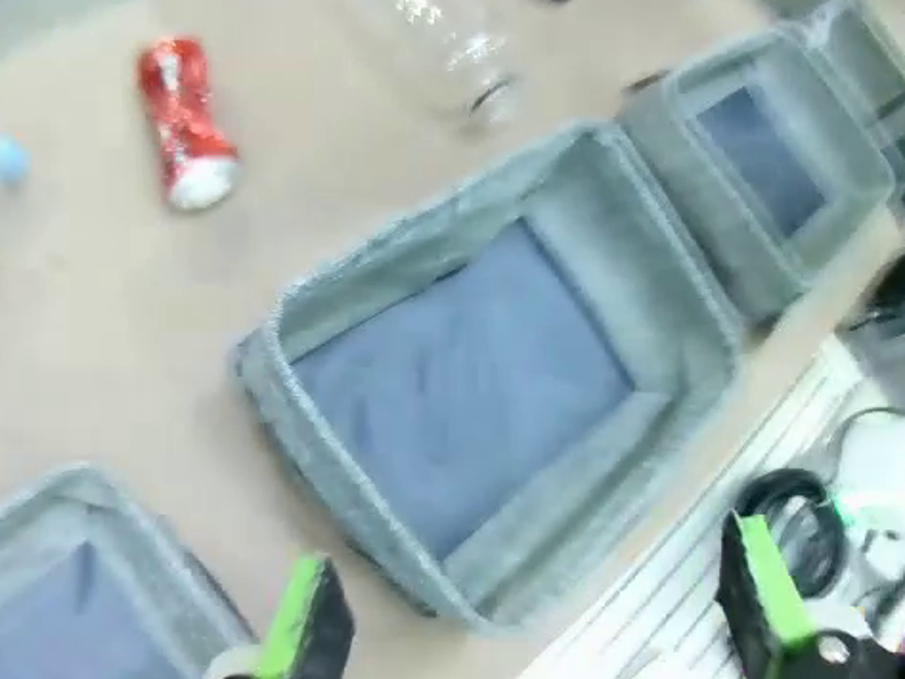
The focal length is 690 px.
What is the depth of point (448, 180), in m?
0.520
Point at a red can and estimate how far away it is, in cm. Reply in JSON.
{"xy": [173, 73], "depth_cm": 40.3}
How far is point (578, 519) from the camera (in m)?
0.447
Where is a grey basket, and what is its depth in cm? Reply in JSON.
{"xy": [580, 194], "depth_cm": 50.8}
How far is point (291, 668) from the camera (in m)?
0.104
